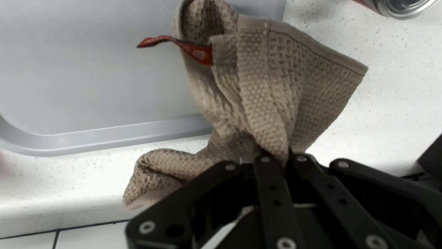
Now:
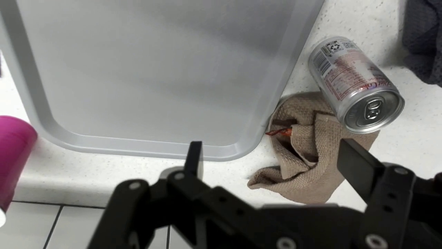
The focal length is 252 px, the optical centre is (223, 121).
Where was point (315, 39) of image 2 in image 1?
out of view
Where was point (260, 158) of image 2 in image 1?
hidden
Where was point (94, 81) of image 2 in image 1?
[39, 55]
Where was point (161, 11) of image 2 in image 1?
out of view
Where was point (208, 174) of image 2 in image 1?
hidden
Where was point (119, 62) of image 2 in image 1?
[62, 18]
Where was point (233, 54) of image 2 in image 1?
out of view
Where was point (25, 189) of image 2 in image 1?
[7, 221]
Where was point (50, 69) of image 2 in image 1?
out of view
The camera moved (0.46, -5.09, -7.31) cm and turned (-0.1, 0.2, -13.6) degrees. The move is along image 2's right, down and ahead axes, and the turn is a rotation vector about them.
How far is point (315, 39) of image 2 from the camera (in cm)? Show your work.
Match in image 1: out of view, so can't triangulate
Estimated depth ≈ 29.1 cm
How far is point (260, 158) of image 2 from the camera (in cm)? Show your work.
Match in image 1: hidden, so can't triangulate
Estimated depth ≈ 43.3 cm
